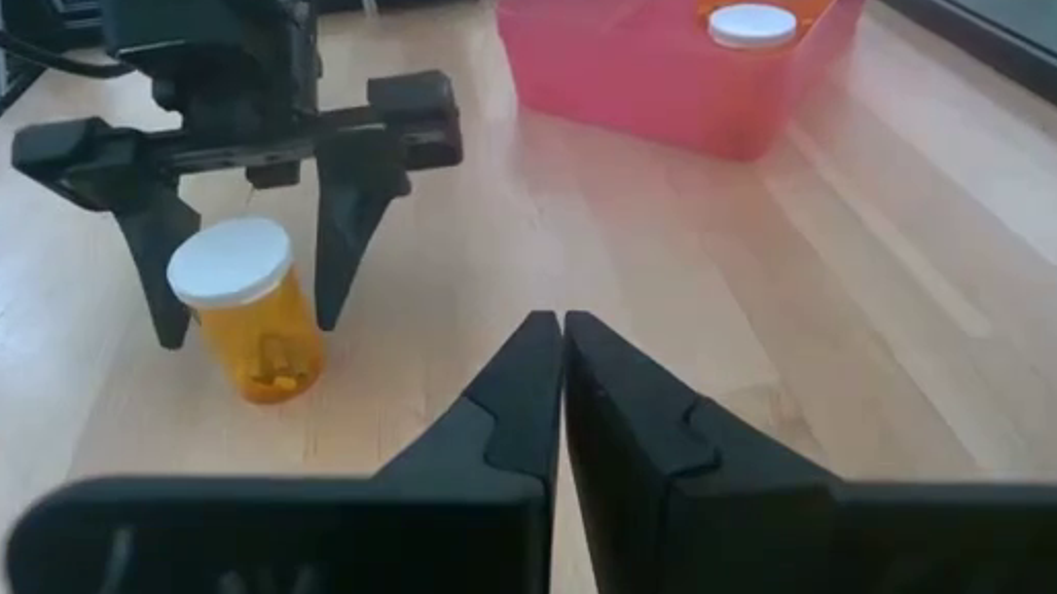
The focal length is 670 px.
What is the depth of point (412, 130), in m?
0.276
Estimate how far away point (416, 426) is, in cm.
26.0
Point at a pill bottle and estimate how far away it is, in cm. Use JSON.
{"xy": [233, 278], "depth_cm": 23.8}
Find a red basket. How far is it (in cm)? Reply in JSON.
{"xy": [620, 66], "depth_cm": 38.8}
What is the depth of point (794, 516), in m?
0.041
